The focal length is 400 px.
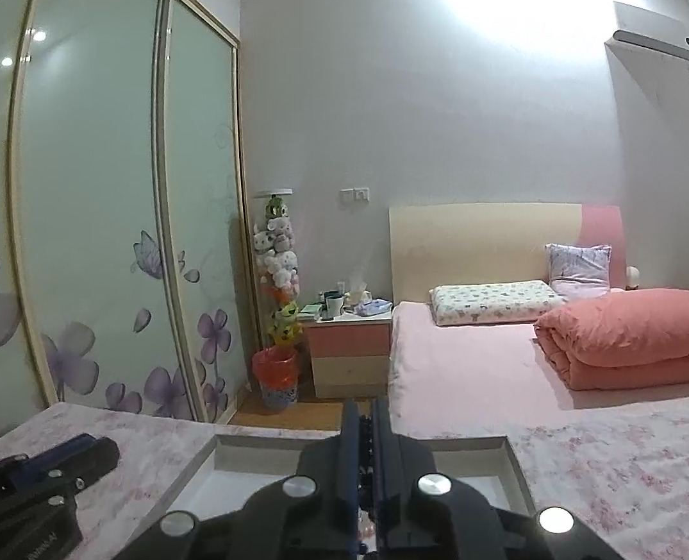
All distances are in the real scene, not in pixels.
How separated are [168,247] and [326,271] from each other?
103.5 centimetres

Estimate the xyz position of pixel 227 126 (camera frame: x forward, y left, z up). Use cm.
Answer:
(216.1, 69.8, 92.1)

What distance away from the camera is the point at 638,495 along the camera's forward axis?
0.828ft

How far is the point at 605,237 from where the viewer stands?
78.37 inches

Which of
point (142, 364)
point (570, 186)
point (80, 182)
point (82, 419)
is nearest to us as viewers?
point (82, 419)

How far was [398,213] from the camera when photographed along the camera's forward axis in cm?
221.1

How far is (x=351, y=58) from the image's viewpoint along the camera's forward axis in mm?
2158

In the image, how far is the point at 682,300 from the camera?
999mm

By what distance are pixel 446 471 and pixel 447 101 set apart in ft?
7.295

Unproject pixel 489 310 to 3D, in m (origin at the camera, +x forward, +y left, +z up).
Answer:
(1.757, -0.677, -0.138)

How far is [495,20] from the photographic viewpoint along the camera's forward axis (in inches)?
77.70

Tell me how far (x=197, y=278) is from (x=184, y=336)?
30.3cm

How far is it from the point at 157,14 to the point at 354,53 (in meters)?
1.218

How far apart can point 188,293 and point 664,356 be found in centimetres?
189.6

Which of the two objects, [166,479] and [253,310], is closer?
[166,479]

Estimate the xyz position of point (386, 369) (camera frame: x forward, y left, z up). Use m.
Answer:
(2.030, -0.222, -0.471)

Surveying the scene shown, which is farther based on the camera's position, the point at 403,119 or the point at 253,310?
the point at 253,310

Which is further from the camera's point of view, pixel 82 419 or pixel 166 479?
pixel 82 419

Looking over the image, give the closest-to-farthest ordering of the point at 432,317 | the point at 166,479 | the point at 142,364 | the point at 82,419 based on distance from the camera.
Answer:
1. the point at 166,479
2. the point at 82,419
3. the point at 142,364
4. the point at 432,317

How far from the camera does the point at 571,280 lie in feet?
6.371

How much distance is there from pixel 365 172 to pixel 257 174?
26.16 inches

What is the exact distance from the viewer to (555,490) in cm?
29.7

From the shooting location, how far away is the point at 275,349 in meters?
2.180
